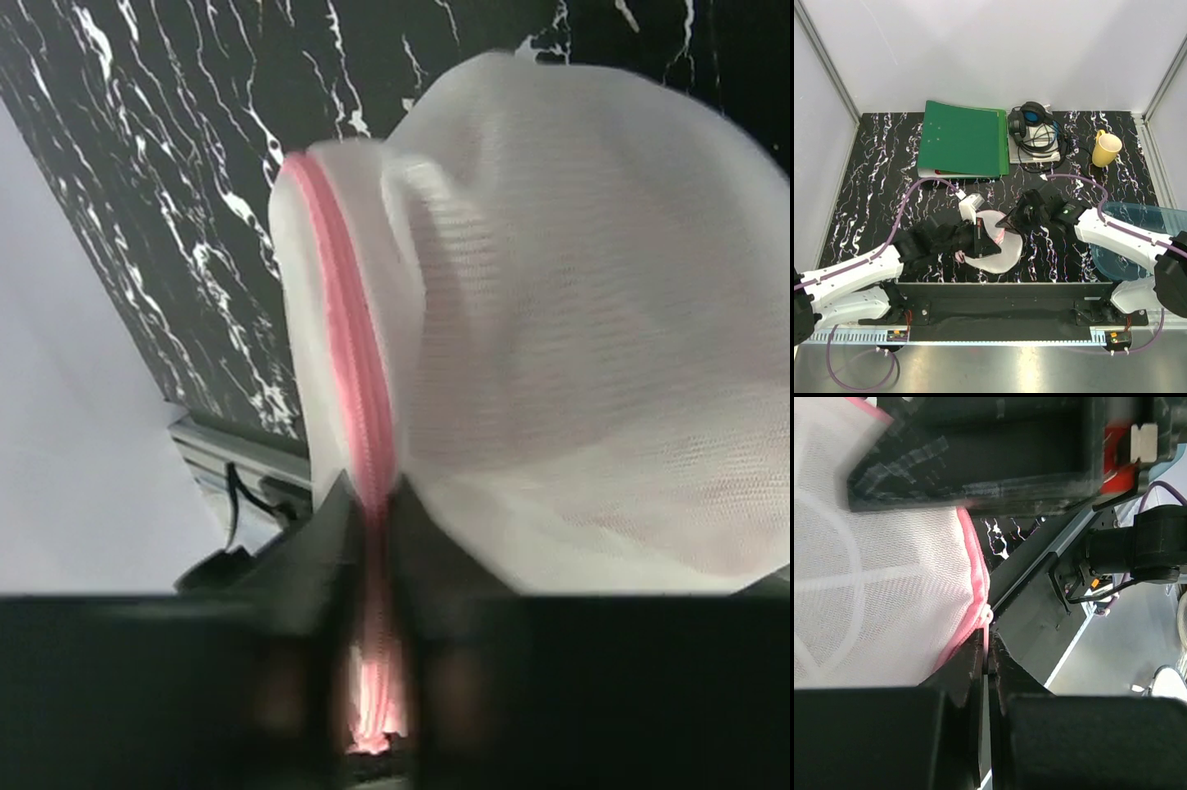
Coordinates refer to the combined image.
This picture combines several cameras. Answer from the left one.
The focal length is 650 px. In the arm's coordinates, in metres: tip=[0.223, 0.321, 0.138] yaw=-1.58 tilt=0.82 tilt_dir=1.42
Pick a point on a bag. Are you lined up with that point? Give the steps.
Bag: pixel (606, 329)
Spot straight below the gripper: (652, 277)
Error right in the picture ≈ 0.020 m, after correcting for the viewing angle (in raw pixels, the point is left of the landing spot)
Error up in the picture ≈ 0.026 m, after correcting for the viewing angle (in raw pixels, the point is below the landing spot)
Picture right, in the arm's axes = (cos(yaw), sin(yaw)) = (cos(-1.58), sin(-1.58)) = (-0.009, -1.000)
Picture up, in the arm's axes = (-sin(yaw), cos(yaw)) = (1.000, -0.009)
Move = error right × picture right + error up × picture up = 0.020 × (-0.009, -1.000) + 0.026 × (1.000, -0.009) = (0.026, -0.020) m
New position = tip + move = (0.223, 0.321) + (0.026, -0.020) = (0.249, 0.301) m
Length of the move = √(0.026² + (-0.020)²) = 0.033 m
Lined up (within 0.02 m)? 0.033 ≥ 0.02, so no
